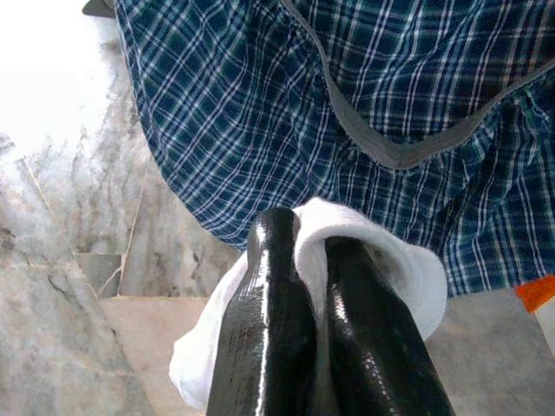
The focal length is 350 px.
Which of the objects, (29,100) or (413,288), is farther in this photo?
(29,100)

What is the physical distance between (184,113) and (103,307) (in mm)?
598

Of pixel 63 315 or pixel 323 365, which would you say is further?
pixel 63 315

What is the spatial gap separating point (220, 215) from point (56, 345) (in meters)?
0.574

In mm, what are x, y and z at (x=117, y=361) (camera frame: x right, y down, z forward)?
(-305, 290, 660)

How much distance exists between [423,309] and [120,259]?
2.549 feet

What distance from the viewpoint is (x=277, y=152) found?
258 millimetres

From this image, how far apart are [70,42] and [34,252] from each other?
2.384 feet

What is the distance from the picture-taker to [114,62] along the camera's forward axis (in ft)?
3.532

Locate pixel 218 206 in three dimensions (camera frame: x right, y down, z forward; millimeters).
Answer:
(-51, -1, 297)

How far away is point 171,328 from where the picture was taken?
2.286ft

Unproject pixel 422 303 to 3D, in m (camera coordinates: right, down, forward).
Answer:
(0.033, 0.022, 0.081)

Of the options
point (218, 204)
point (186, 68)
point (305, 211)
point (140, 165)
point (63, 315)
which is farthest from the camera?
point (140, 165)

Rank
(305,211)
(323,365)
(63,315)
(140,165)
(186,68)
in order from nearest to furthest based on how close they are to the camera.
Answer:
(323,365)
(305,211)
(186,68)
(63,315)
(140,165)

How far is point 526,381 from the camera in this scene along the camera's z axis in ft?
2.332

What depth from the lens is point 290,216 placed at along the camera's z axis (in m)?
0.081

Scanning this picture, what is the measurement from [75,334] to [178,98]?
24.58 inches

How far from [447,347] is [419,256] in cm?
77.5

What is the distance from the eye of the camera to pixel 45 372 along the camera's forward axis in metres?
0.638

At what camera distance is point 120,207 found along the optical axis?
0.819 m

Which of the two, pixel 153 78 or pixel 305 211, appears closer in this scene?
pixel 305 211

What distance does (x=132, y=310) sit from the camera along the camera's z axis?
705mm

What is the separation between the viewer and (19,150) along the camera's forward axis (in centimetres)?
87.0
